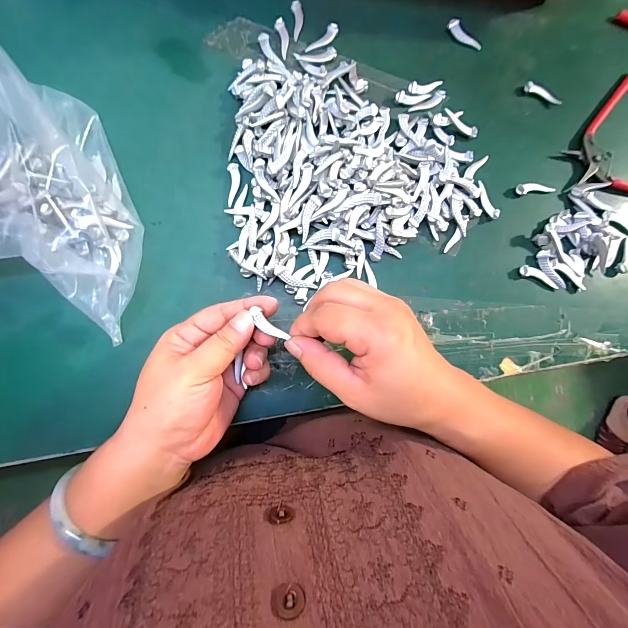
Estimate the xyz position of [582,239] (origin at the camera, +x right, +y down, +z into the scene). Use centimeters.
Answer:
(25.0, -6.9, 31.6)

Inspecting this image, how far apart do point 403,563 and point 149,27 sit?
0.458m

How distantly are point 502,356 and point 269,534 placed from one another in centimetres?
24.3

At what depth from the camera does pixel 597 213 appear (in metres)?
0.321

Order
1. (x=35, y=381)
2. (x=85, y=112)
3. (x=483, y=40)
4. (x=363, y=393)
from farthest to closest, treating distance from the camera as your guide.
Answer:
1. (x=483, y=40)
2. (x=85, y=112)
3. (x=35, y=381)
4. (x=363, y=393)

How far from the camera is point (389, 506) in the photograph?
179mm

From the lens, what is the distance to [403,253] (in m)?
0.307

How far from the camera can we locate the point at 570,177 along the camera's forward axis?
32.9cm

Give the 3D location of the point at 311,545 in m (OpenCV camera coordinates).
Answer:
(-0.001, 0.111, 0.163)

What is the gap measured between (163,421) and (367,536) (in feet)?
0.418

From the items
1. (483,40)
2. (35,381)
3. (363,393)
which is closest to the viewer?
(363,393)

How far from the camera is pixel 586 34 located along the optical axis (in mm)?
357

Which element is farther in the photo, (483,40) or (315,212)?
(483,40)

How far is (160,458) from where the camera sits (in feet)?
0.679

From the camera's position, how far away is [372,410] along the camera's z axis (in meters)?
0.205

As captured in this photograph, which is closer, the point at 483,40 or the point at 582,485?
the point at 582,485

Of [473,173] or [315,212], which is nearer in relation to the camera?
[315,212]

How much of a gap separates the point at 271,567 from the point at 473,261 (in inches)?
11.06

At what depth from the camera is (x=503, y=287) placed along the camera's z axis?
31.1 cm

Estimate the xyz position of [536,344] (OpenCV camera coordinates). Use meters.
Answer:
(0.201, 0.028, 0.308)

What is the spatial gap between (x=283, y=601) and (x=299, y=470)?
7.3cm

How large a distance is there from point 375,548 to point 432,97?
14.60 inches

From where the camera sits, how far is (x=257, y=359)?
234mm
